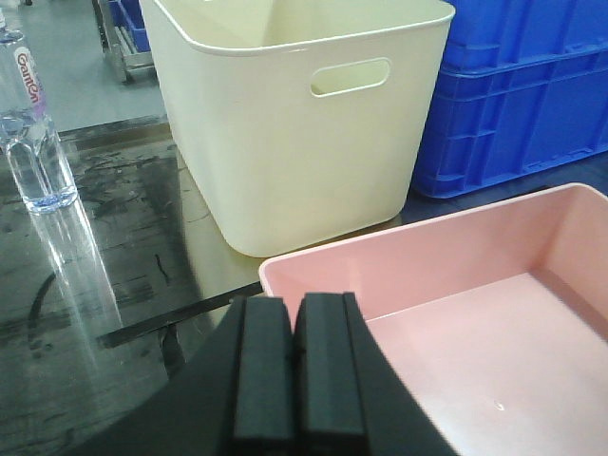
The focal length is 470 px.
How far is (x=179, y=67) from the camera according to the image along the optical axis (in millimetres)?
433

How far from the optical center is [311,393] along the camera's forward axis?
0.076m

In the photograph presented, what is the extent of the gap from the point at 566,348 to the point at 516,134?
28.0cm

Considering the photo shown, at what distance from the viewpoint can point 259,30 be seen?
26.75 inches

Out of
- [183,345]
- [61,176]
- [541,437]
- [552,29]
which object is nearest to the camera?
[541,437]

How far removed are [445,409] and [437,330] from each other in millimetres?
76

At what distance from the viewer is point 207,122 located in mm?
406

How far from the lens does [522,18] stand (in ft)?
1.531

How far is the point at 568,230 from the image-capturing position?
0.444 m

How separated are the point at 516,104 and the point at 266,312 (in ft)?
1.747

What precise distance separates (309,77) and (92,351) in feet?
0.996

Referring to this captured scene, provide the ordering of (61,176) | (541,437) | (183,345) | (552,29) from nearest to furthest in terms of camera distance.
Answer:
(541,437) < (183,345) < (552,29) < (61,176)

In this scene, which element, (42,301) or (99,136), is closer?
(42,301)

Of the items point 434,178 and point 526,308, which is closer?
point 526,308

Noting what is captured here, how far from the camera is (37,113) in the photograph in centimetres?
51.7

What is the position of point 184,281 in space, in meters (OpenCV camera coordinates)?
(-0.113, 0.077, 0.487)

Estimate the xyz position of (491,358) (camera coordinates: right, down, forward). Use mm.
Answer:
(165, 126, 394)

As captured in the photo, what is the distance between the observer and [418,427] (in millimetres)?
70

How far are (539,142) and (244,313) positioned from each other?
0.610 meters

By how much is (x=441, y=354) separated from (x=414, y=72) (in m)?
0.250

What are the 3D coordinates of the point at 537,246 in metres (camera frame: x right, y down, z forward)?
(0.235, 0.038, 0.457)

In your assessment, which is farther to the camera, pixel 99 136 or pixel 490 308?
pixel 99 136

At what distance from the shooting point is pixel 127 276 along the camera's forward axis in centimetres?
49.3
